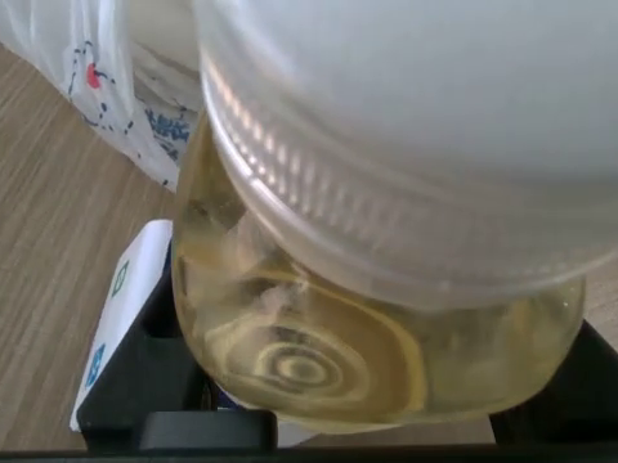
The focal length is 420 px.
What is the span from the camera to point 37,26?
0.24 metres

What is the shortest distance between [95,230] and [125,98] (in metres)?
0.08

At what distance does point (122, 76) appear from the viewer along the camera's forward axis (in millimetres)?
228

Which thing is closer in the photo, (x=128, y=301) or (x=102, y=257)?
(x=128, y=301)

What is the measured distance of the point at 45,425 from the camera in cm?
18.7

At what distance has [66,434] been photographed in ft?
0.62

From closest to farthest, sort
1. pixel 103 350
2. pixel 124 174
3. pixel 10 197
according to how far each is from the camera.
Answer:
pixel 103 350, pixel 10 197, pixel 124 174

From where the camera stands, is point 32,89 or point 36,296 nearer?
point 36,296

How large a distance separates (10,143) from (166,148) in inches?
3.90

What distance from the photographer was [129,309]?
0.18 meters

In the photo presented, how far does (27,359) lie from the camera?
7.72 inches

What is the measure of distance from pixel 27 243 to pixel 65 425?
9.8cm

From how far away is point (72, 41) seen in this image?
246 millimetres

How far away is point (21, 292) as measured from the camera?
209 millimetres

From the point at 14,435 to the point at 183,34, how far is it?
31.0cm

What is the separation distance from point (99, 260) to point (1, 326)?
59 millimetres

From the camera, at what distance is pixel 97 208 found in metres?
0.26

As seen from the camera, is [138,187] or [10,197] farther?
[138,187]

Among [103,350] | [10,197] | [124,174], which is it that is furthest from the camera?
[124,174]

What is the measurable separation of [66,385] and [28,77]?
209 millimetres

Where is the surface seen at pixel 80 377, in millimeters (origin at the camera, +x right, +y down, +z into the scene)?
(-113, 72, 205)

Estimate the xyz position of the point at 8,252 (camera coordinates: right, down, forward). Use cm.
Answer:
(-15.7, 1.1, 21.6)

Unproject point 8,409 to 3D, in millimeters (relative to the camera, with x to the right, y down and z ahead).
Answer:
(-133, 79, 182)
